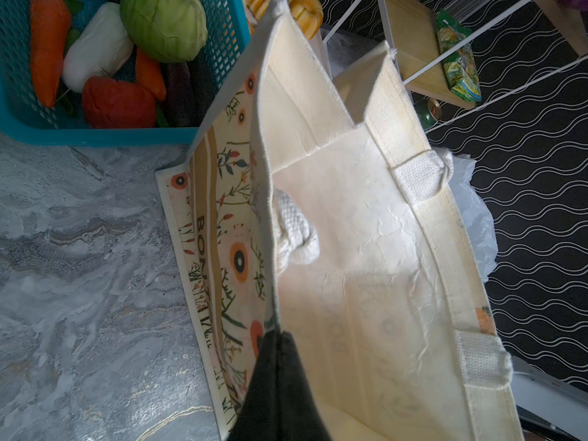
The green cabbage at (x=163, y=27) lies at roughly 10.4 inches from the camera.
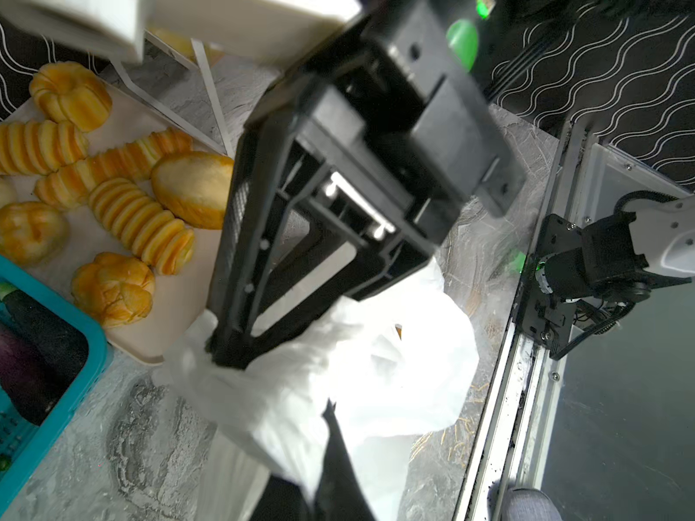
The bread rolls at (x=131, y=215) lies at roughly 13.0 inches from the camera.
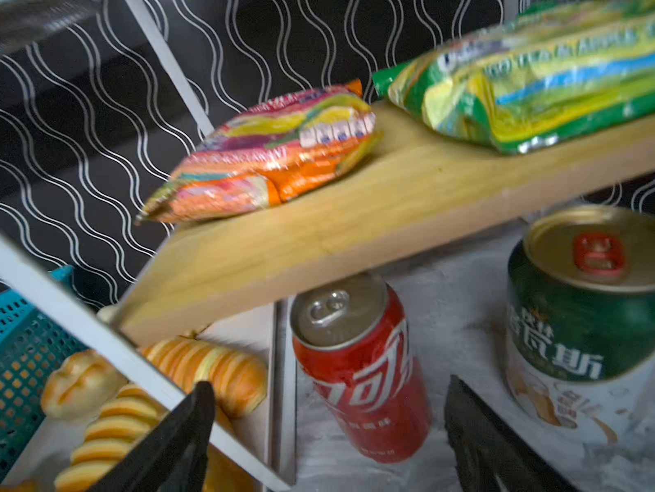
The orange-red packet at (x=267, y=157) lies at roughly 5.3 inches from the camera.
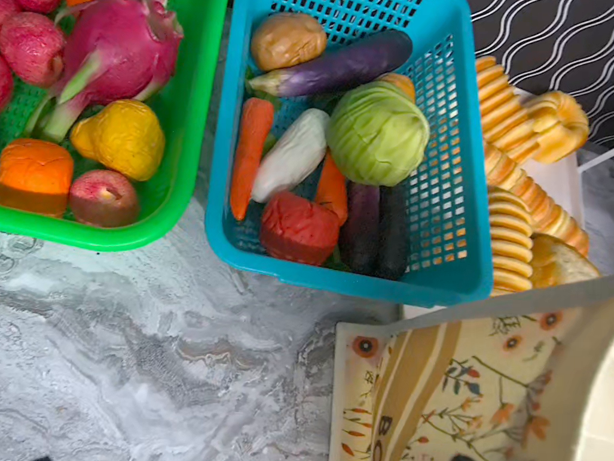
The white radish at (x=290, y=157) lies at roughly 16.0 inches from the camera.
